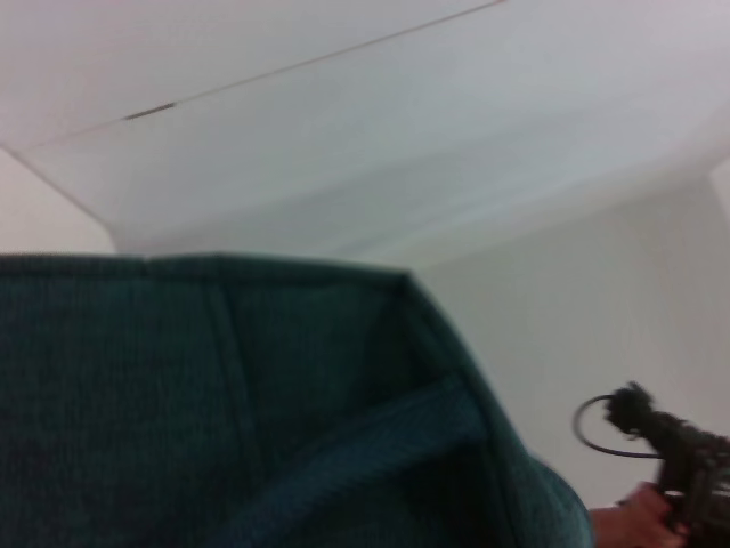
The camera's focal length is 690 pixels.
How far does the camera sit from the surface at (435, 274) (inches)? Return JSON.
Answer: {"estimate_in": 57.8}
How long would a straight line from the surface at (106, 81) to the surface at (532, 272) be (inches)? Return JSON.
Answer: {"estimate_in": 42.7}
Compute the depth of the surface at (532, 272) in camera coordinates. (in inches) Return JSON.
Answer: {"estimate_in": 57.1}
How much distance separates the camera from the surface at (638, 147) (inches)? Return JSON.
Answer: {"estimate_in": 42.9}
Guess how far the surface at (51, 222) is from the lens. (in inches) Return JSON.
Answer: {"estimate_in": 24.8}
How do the surface at (541, 38) and the surface at (106, 81) compare, which is closer to the camera? Return JSON.
Answer: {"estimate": "surface at (106, 81)"}
Tell me how far it is between the surface at (435, 274) and the surface at (541, 38). (in inches) Return JSON.
Answer: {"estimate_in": 32.9}
